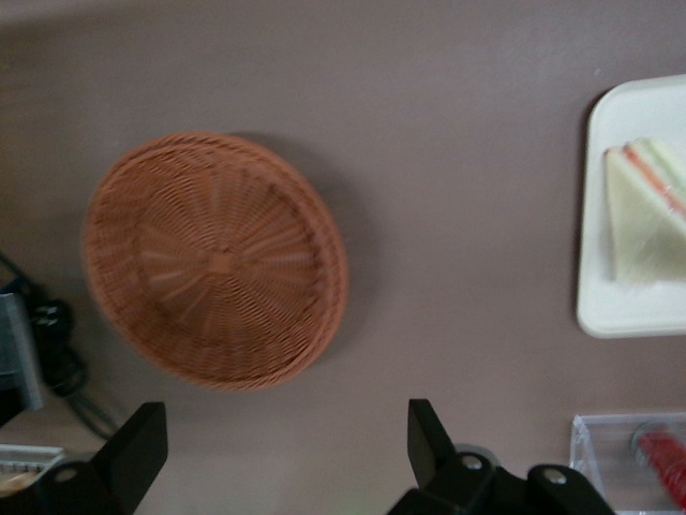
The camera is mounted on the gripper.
Q: Where in the image do you see any tray, and how far from the camera (in cm)?
A: 632,311, 46 cm
Q: Locate a sandwich and estimate the distance from the camera (cm).
A: 643,221, 43 cm
Q: From the camera, how far is point 459,499 (cm)? Just the number.
A: 9
Q: which is deeper point 316,224 or point 269,358
A: point 269,358
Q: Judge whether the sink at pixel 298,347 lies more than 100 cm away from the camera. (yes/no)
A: Can't see any sink.
